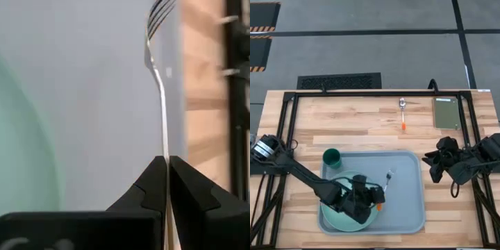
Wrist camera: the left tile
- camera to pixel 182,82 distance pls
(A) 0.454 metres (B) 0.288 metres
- B
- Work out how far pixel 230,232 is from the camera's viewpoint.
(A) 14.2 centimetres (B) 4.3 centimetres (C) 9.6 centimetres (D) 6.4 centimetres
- B
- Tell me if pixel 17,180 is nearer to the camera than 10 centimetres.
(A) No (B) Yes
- A
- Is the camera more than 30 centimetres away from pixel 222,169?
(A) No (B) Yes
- B
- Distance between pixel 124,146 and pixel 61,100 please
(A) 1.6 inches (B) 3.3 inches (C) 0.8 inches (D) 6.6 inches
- B
